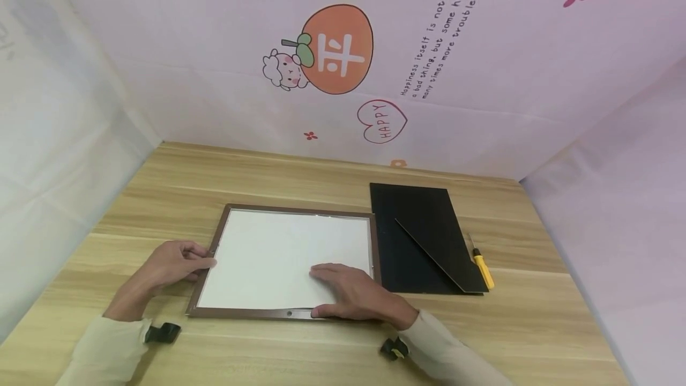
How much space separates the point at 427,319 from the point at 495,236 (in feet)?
1.142

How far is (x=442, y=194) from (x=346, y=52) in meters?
0.449

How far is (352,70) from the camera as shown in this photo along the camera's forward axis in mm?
458

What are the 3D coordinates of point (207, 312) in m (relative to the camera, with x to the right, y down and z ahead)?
(-0.209, 0.217, 0.414)

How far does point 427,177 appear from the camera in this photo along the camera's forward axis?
2.328 feet

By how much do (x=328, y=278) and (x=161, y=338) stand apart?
0.266m

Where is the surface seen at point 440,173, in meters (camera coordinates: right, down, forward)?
(0.291, -0.057, 0.714)

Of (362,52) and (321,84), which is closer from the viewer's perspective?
(362,52)

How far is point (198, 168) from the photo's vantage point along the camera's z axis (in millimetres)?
606

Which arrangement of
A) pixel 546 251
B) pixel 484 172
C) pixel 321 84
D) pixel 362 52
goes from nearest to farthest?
pixel 362 52
pixel 321 84
pixel 546 251
pixel 484 172

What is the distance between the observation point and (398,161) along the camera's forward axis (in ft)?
2.266

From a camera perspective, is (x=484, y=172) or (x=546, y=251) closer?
(x=546, y=251)

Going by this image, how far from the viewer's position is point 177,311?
0.428 meters

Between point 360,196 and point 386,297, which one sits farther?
point 360,196

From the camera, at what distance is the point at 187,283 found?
461mm

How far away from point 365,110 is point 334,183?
20.4 cm

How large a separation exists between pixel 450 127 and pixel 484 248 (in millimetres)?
313

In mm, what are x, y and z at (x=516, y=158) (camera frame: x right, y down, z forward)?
(478, -100, 675)

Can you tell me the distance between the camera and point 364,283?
0.413m

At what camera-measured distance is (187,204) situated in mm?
549

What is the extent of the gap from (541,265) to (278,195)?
2.001 feet

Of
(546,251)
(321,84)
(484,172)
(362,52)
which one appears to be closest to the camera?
(362,52)

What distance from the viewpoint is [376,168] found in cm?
69.8
